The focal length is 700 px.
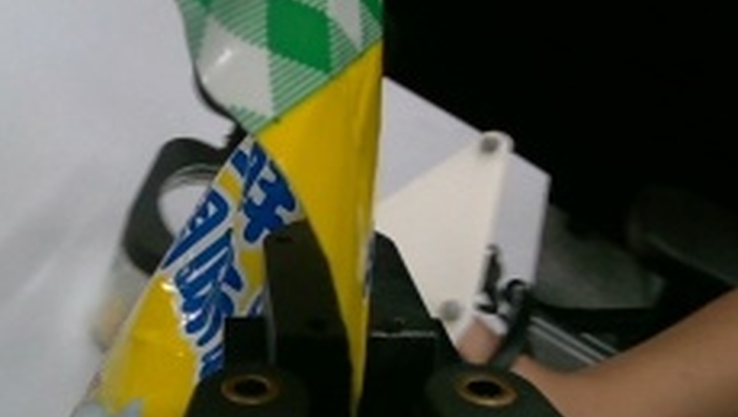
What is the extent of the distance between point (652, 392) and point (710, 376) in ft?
0.10

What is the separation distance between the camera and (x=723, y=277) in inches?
18.81

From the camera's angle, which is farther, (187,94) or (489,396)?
(187,94)

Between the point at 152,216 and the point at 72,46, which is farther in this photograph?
the point at 72,46

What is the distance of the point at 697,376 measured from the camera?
0.37 metres

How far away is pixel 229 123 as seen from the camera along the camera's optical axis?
17.95 inches

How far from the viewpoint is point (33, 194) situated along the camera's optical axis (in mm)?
345

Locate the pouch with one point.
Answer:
[280, 126]

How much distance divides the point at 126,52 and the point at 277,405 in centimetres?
43.3

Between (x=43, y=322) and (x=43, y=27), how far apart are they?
0.22 m

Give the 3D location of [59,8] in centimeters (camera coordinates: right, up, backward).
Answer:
(-20.8, 13.6, -45.3)

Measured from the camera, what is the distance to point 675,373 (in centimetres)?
36.7

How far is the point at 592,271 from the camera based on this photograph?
176.6 cm

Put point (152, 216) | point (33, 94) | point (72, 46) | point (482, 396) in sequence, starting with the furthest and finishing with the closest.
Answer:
point (72, 46), point (33, 94), point (152, 216), point (482, 396)

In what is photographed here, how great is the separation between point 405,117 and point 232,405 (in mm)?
500

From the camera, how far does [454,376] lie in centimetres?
7.9

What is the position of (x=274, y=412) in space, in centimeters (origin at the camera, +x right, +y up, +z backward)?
(-1.0, -2.1, -6.9)

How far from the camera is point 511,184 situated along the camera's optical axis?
0.57 m
